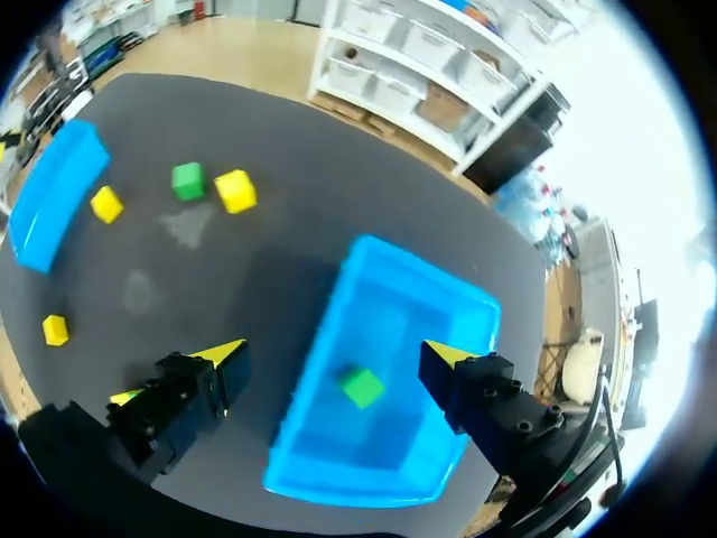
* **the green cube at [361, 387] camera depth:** 0.189 meters.
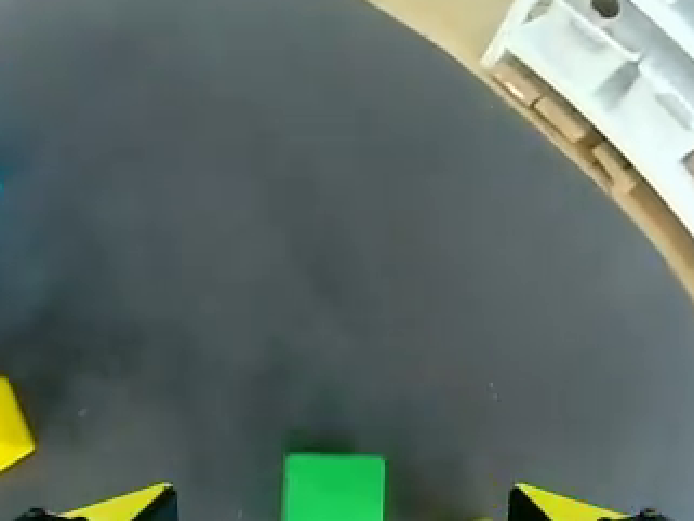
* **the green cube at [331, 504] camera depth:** 0.115 meters.
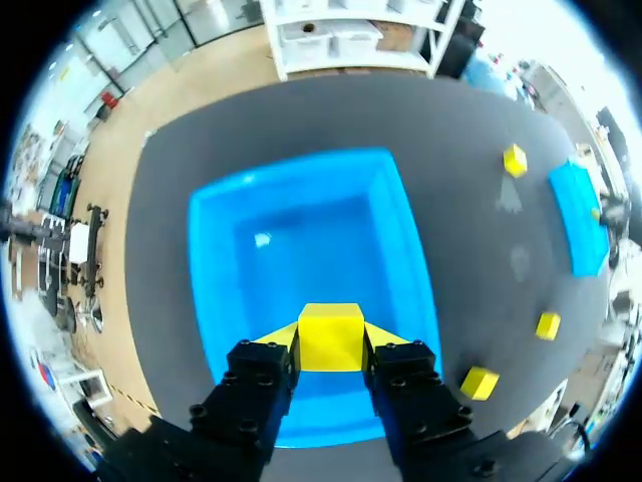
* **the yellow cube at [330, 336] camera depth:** 0.097 meters.
